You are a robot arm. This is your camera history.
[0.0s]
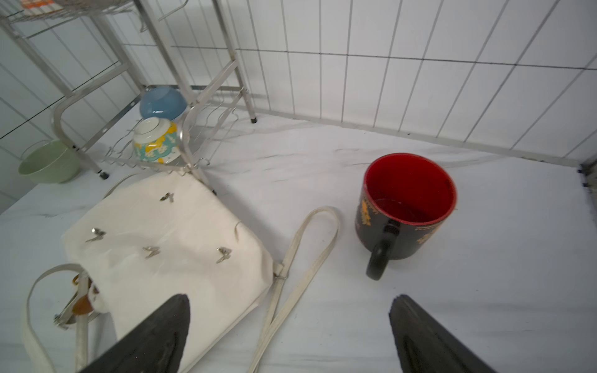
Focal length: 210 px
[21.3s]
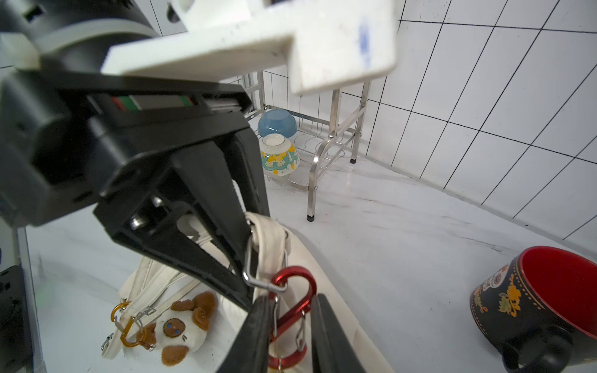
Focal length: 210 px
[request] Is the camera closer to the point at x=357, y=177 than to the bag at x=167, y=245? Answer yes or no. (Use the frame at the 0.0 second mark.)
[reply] no
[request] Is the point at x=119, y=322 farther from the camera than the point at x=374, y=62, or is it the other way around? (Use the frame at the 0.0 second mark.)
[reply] the point at x=374, y=62
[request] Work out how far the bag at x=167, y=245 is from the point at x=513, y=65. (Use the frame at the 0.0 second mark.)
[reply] about 0.589 m
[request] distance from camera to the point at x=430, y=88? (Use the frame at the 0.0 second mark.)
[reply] about 0.377 m
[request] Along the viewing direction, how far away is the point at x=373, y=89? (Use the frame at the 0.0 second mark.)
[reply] about 0.432 m
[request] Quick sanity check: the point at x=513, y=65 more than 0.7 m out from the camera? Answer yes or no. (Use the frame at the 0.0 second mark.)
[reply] no
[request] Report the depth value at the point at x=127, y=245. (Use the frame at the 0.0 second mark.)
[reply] about 0.335 m
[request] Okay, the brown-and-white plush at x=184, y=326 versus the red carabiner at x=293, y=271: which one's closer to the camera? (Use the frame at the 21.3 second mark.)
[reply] the red carabiner
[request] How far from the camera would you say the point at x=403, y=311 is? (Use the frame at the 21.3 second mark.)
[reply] about 0.324 m
